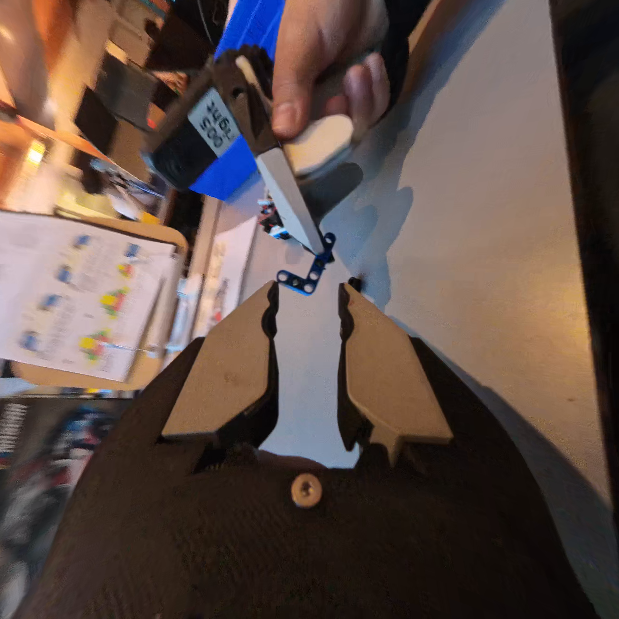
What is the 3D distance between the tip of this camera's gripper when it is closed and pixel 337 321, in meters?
0.071

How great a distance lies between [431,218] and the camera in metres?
0.167

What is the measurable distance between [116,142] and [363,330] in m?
2.200

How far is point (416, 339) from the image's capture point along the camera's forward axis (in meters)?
0.093

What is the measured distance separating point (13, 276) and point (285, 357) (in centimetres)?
61.2

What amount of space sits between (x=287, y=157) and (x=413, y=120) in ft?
0.379

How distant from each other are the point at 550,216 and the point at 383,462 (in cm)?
13.6

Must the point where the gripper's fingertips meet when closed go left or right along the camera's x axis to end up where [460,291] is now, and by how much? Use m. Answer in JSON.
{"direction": "right", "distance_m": 0.083}

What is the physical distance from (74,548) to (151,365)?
20.27 inches

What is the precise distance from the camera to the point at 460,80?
0.569 feet

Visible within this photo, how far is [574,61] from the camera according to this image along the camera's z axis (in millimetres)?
135

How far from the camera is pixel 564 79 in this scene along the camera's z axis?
132 mm

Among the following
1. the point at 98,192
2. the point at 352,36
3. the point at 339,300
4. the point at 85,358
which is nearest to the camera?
the point at 339,300

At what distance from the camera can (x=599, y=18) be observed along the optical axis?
0.133m

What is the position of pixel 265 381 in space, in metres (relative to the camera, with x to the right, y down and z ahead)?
(-0.013, 0.021, 0.077)

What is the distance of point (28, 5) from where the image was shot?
11.197 ft

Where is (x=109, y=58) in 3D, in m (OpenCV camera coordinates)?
(-3.656, -4.587, 4.746)

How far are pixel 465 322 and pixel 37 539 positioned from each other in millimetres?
680

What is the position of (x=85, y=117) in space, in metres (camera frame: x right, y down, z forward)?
(-1.230, -1.058, 1.429)

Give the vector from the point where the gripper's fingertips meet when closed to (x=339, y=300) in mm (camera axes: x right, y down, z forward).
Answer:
(15, 11, -28)

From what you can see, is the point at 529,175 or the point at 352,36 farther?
the point at 352,36

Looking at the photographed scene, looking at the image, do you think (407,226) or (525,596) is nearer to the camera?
(525,596)

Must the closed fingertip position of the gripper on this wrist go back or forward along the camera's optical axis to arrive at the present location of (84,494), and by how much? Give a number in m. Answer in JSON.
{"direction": "back", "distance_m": 0.100}

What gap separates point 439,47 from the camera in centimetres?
19.4

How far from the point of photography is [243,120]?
14.8cm

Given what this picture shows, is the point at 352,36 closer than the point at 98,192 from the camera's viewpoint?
Yes

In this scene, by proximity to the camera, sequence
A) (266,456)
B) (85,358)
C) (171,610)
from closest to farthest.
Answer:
(171,610) < (266,456) < (85,358)
